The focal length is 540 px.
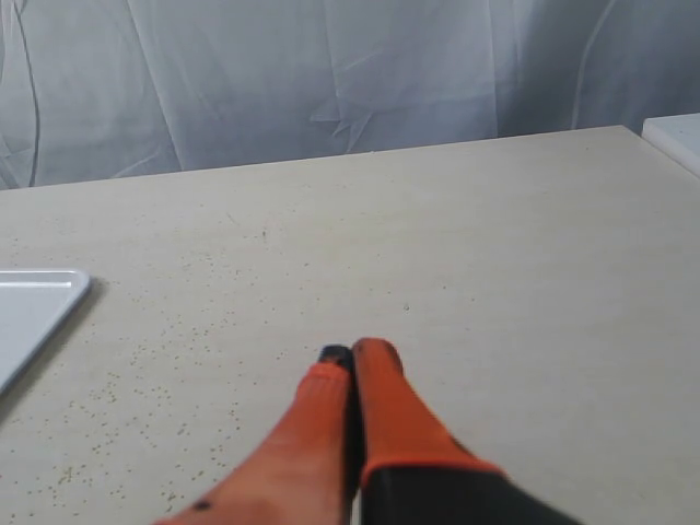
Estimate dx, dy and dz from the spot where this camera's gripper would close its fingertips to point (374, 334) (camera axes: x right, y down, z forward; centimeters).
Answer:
(1.7, 3.2, 26.0)

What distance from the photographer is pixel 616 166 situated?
56.7 cm

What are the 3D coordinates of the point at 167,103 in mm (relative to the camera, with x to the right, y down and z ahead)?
(-227, -173, 683)

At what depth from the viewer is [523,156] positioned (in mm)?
605

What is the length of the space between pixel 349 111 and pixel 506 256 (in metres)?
0.34

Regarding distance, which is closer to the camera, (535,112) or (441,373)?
(441,373)

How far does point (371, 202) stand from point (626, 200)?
0.24 m

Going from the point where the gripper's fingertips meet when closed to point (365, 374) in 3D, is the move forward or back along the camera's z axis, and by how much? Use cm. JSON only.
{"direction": "back", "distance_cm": 1.9}

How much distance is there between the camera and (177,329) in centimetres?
39.8

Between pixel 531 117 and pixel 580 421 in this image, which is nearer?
pixel 580 421

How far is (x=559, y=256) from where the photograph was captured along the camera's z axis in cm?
44.3

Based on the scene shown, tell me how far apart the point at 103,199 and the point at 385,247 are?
1.097 feet

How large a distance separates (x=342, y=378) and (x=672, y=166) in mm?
578

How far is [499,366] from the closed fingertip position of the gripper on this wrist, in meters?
0.25

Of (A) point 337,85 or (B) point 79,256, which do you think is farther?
(A) point 337,85

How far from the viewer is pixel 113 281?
1.507ft

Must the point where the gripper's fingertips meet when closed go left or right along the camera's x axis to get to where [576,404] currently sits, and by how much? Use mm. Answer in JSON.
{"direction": "right", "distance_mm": 135}

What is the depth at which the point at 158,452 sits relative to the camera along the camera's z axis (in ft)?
1.02

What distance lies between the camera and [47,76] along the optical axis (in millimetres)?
656

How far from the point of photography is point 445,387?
0.34 metres

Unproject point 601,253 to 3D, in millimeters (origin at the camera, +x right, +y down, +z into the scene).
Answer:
(206, 10, 444)

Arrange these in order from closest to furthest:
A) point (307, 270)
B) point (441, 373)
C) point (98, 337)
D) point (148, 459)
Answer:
point (148, 459) < point (441, 373) < point (98, 337) < point (307, 270)

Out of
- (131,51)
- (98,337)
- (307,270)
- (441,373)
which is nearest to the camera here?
(441,373)

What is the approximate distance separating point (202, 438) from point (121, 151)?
20.25 inches

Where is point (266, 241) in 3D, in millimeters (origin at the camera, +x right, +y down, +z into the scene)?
(-76, 0, 496)

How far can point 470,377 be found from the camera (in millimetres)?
343

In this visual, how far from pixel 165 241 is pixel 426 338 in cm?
27.3
